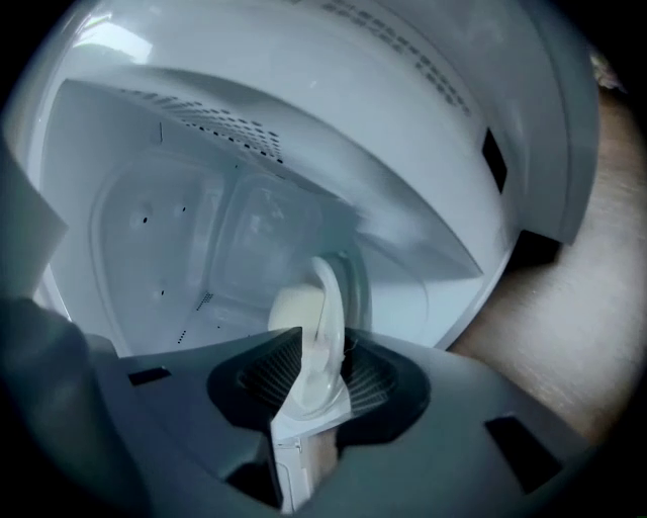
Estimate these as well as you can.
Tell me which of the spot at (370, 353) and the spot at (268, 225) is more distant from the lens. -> spot at (268, 225)
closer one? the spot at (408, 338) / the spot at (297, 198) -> spot at (408, 338)
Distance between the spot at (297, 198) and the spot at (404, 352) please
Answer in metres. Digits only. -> 0.268
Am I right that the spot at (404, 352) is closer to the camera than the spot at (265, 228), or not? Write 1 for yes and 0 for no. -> 1
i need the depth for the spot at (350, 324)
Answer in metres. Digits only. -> 0.115
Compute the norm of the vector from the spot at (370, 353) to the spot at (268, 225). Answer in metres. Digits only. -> 0.271
